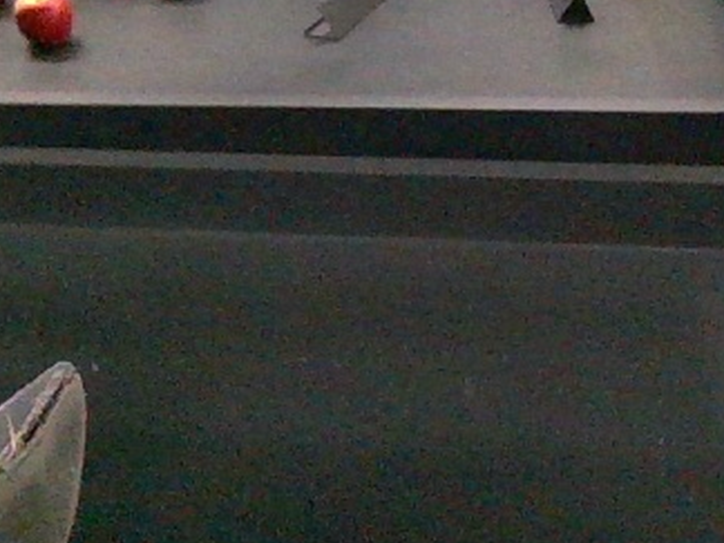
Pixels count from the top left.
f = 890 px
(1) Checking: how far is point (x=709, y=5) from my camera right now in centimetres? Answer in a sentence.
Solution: Seen from the camera, point (x=709, y=5) lies at a depth of 120.7 cm.
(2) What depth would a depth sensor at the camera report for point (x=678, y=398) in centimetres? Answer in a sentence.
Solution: The distance between the camera and point (x=678, y=398) comes out to 64.5 cm.
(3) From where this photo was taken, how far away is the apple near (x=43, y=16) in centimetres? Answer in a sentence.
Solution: The depth of the apple near (x=43, y=16) is 112.4 cm.
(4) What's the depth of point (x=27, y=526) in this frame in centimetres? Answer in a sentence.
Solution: Along the camera's viewing axis, point (x=27, y=526) is 8.7 cm out.
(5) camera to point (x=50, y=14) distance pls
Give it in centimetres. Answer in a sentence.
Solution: The distance between the lens and point (x=50, y=14) is 112.7 cm.
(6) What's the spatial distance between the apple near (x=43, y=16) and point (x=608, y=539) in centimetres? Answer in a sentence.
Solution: The vector from the apple near (x=43, y=16) to point (x=608, y=539) has a length of 93.9 cm.
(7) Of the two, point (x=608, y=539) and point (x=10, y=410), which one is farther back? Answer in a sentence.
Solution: Given point (x=608, y=539) and point (x=10, y=410), the farther one from the lens is point (x=608, y=539).
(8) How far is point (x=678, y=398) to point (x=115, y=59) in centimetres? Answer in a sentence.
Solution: The estimated distance from point (x=115, y=59) to point (x=678, y=398) is 79.5 cm.
